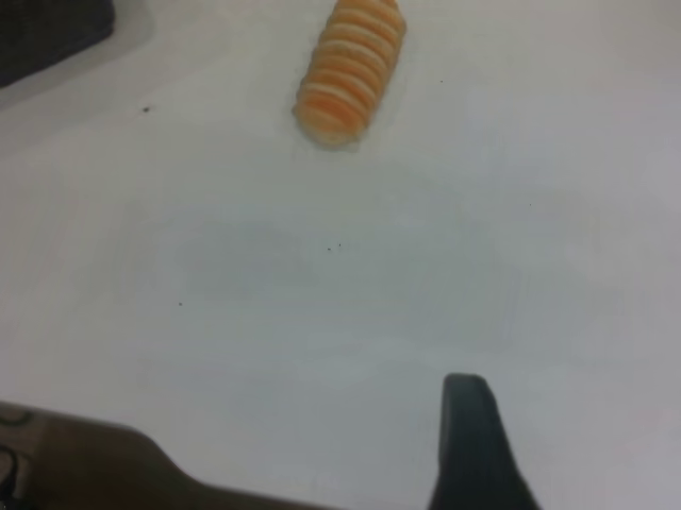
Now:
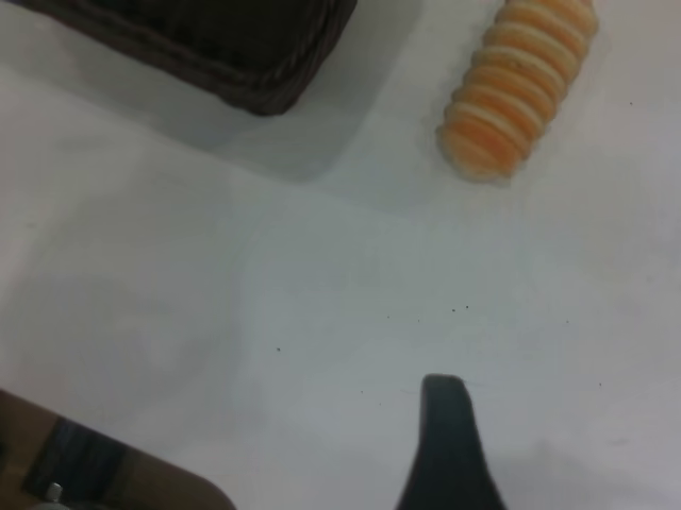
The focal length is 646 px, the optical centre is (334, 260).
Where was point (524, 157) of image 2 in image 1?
[365, 124]
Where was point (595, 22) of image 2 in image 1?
[403, 22]
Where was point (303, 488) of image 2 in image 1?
[219, 415]
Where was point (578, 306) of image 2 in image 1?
[427, 232]
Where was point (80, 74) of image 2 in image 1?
out of view
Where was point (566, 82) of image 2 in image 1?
[388, 65]
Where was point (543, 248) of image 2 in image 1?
[392, 193]
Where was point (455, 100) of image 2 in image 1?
[304, 84]
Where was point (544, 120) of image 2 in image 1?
[376, 94]
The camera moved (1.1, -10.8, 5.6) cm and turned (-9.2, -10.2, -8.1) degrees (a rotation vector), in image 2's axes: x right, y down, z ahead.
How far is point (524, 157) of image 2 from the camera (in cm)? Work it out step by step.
Match in image 1: (365, 124)
Lens distortion: small
With the camera's turn undone = (365, 124) rotated by (9.2, 10.2, 8.1) degrees = (515, 20)
Disparity in y = 20 − 157 = -137 px
Pixels from centre = 20 − 260 = -240 px
Depth = (focal length × move down − pixels from centre × move ahead) ÷ disparity = (646 × (-10.8) − (-240) × 5.6) ÷ (-137) = (-6976.8 − (-1344)) ÷ (-137) = -5632.8 ÷ (-137) = 41.1 cm
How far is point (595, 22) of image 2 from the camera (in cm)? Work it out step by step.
Match in image 1: (403, 22)
Lens distortion: small
With the camera's turn undone = (403, 22) rotated by (9.2, 10.2, 8.1) degrees = (579, -95)
Disparity in y = -95 − 22 = -117 px
Pixels from centre = -95 − 260 = -355 px
Depth = (focal length × move down − pixels from centre × move ahead) ÷ disparity = (646 × (-10.8) − (-355) × 5.6) ÷ (-117) = (-6976.8 − (-1988)) ÷ (-117) = -4988.8 ÷ (-117) = 42.6 cm
